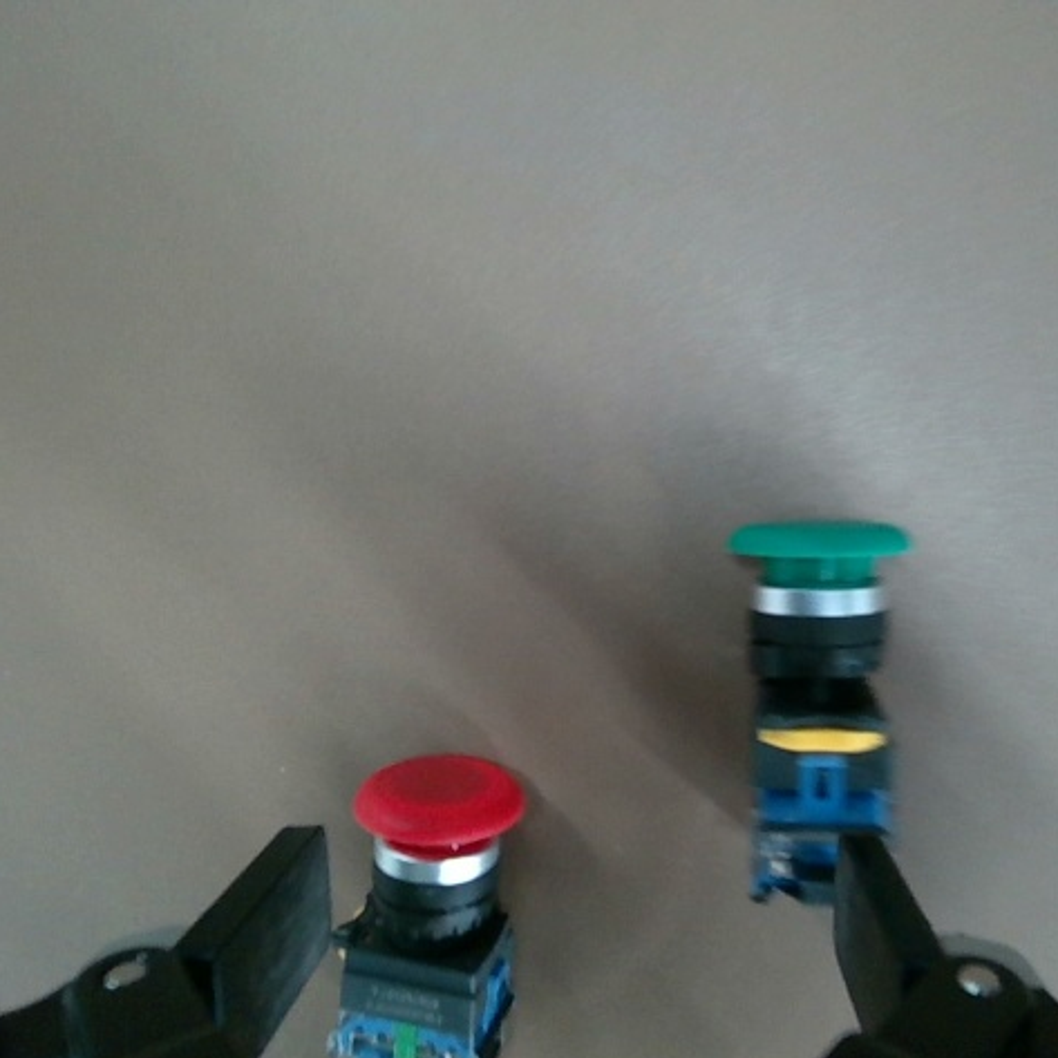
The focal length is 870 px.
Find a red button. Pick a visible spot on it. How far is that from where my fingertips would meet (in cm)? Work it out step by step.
Where the fingertips would meet: pixel (590, 855), depth ~ 16.4 cm
Red button: pixel (435, 806), depth ~ 19.4 cm
Forward = object depth - fingertip depth = 19.4 - 16.4 = 3.0 cm
Right of the fingertips ~ -3.7 cm
Down from the fingertips ~ 0.0 cm
Distance = sqrt(forward**2 + right**2 + down**2) = sqrt(3.0**2 + (-3.7)**2 + 0.0**2) = 4.8 cm
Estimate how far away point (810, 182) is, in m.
0.198
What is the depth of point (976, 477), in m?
0.198
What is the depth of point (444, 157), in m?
0.210
